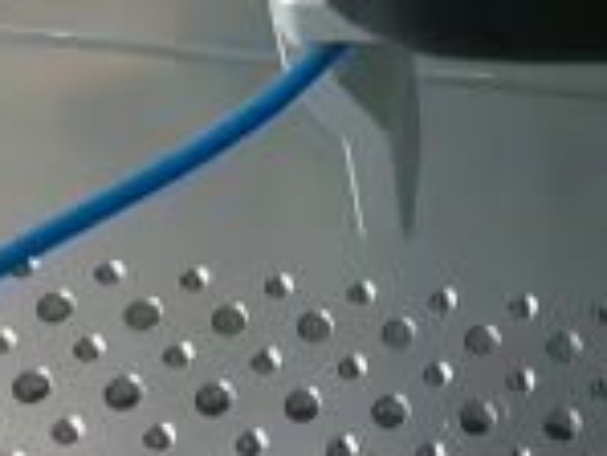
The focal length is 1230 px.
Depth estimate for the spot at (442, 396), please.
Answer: 288 millimetres
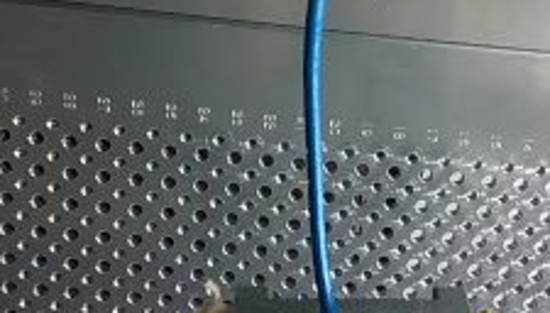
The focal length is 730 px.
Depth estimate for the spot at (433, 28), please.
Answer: 433 millimetres
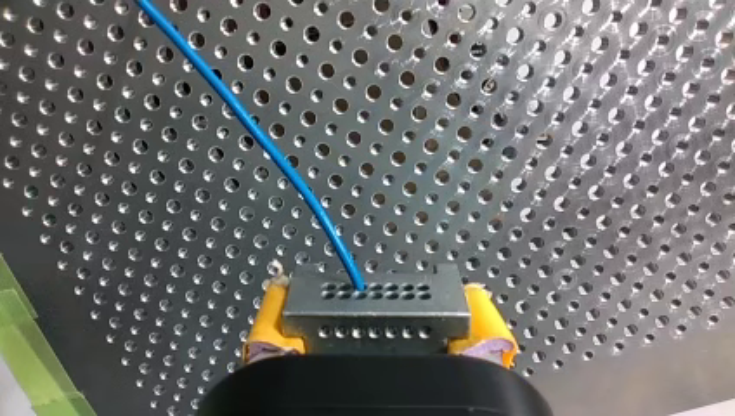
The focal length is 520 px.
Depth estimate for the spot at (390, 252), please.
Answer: 327 millimetres
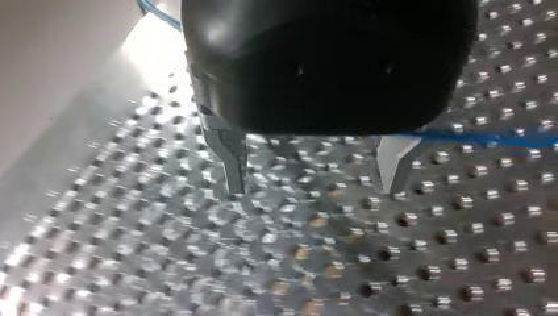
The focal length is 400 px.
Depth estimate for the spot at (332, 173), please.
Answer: 228 millimetres
